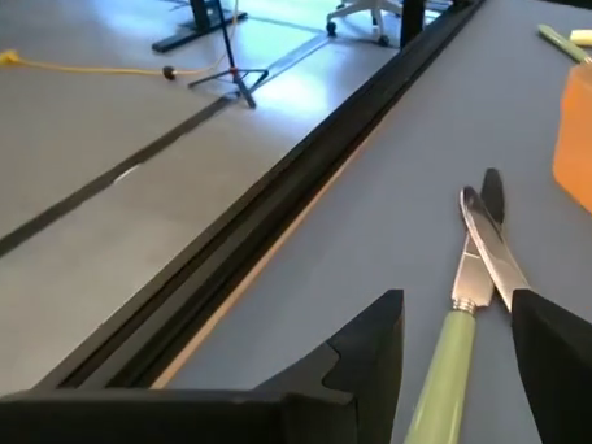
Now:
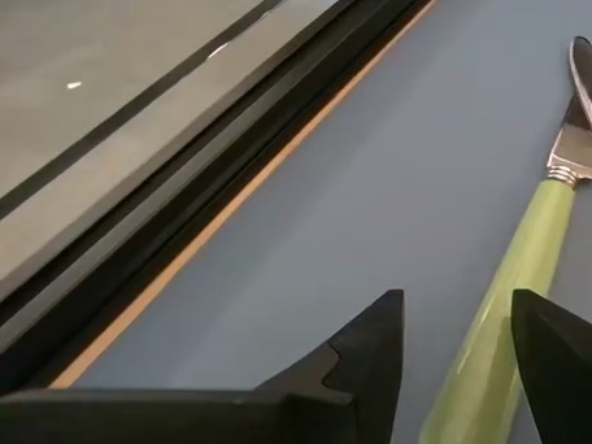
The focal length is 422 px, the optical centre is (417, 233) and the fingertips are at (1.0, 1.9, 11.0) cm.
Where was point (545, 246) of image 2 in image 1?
[456, 370]
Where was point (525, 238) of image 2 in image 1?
[440, 362]
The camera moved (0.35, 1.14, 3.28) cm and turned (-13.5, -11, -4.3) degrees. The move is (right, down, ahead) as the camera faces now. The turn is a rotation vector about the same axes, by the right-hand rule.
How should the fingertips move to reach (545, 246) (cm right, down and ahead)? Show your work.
In image 1: (456, 370)
Lens distortion: small
With the camera's turn undone = (456, 370) rotated by (13.5, 11, 4.3) degrees = (530, 274)
Disparity in y = 274 - 246 = 28 px
Pixels from centre = 274 - 233 = 41 px
Depth = (focal length * move down - pixels from centre * move ahead) / disparity = (422 * 1.14 - 41 * 3.28) / 28 = (481.08 - 134.48) / 28 = 346.6 / 28 = 12.4 cm
Right of the camera = (x - centre x) * depth / focal length = (545 - 417) * 12.4 / 422 = 3.8 cm
Down from the camera = (y - centre y) * depth / focal length = (246 - 233) * 12.4 / 422 = 0.4 cm
Offset = (right, down, depth) - fingertips = (3.8, 0.4, 12.4) - (1.0, 1.9, 11.0) = (2.8, -1.5, 1.4) cm
Would closing now pinch that exact spot? no
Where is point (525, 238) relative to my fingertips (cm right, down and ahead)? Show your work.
In image 1: (440, 362)
Lens distortion: small
With the camera's turn undone = (440, 362) rotated by (13.5, 11, 4.3) degrees = (515, 265)
Disparity in y = 265 - 238 = 27 px
Pixels from centre = 265 - 233 = 32 px
Depth = (focal length * move down - pixels from centre * move ahead) / disparity = (422 * 1.14 - 32 * 3.28) / 27 = (481.08 - 104.96) / 27 = 376.12 / 27 = 13.9 cm
Right of the camera = (x - centre x) * depth / focal length = (525 - 417) * 13.9 / 422 = 3.6 cm
Down from the camera = (y - centre y) * depth / focal length = (238 - 233) * 13.9 / 422 = 0.2 cm
Offset = (right, down, depth) - fingertips = (3.6, 0.2, 13.9) - (1.0, 1.9, 11.0) = (2.6, -1.7, 2.9) cm
Would closing now pinch that exact spot? no
